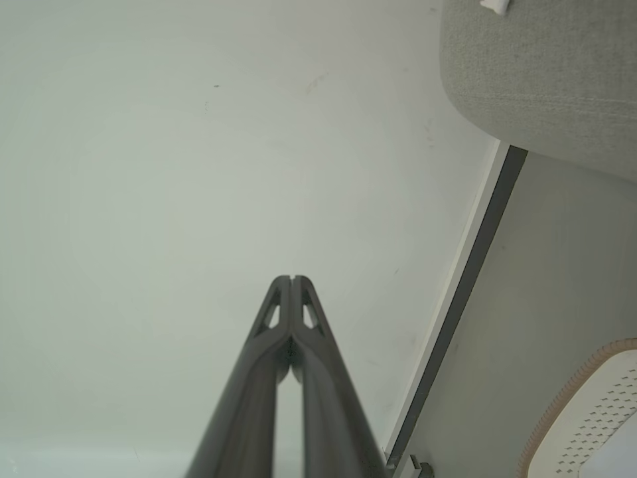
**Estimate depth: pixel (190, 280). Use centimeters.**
68.1

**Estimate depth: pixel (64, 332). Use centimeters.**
68.0

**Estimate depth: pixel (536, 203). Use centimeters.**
64.2

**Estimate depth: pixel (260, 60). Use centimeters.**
54.3

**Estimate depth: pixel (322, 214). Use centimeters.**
66.4

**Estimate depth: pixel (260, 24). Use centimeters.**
52.4

